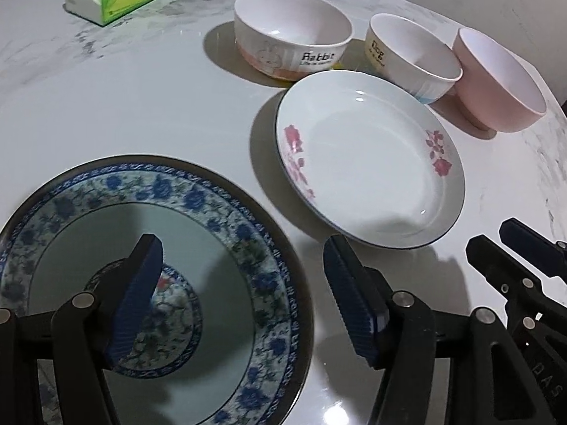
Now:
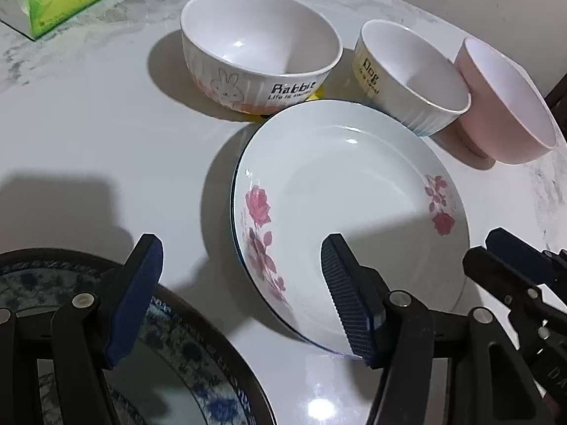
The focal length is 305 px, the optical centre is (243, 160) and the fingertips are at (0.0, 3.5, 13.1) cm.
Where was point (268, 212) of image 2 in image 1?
[300, 145]
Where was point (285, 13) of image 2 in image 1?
[313, 7]
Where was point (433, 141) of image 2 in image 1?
[435, 111]
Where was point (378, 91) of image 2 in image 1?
[384, 65]
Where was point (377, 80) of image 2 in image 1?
[383, 56]
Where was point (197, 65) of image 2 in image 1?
[247, 40]
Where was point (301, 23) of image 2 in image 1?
[325, 14]
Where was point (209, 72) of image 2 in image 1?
[256, 45]
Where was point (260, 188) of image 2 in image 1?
[294, 127]
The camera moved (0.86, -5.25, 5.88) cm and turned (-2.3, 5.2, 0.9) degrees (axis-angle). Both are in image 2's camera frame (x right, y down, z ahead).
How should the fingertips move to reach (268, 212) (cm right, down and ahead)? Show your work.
Same point in image 1: (300, 145)
Lens distortion: small
With the camera's turn undone = (300, 145) rotated by (2.3, -5.2, -0.9) degrees = (272, 132)
Shift in y = 132 - 212 = -80 px
Pixels from centre = 132 - 160 = -28 px
Depth = (focal length * move down - pixels from centre * move ahead) / shift = (305 * (-5.25) - (-28) * 5.88) / (-80) = (-1601.25 - (-164.64)) / (-80) = -1436.61 / (-80) = 18.0 cm
Right of the camera = (x - centre x) * depth / focal length = (268 - 243) * 18.0 / 305 = 1.5 cm
Down from the camera = (y - centre y) * depth / focal length = (212 - 160) * 18.0 / 305 = 3.1 cm
Offset = (right, down, depth) - fingertips = (1.5, 3.1, 18.0) - (0.0, 3.5, 13.1) = (1.5, -0.4, 4.9) cm
Between the fingers? no
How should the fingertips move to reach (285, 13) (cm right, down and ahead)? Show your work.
Same point in image 1: (313, 7)
Lens distortion: too large to triangulate
Depth ≈ 23.3 cm
Right of the camera ≈ 3.5 cm
Down from the camera ≈ -12.3 cm
Offset = (right, down, depth) - fingertips = (3.5, -12.3, 23.3) - (0.0, 3.5, 13.1) = (3.5, -15.8, 10.2) cm
Between the fingers? no
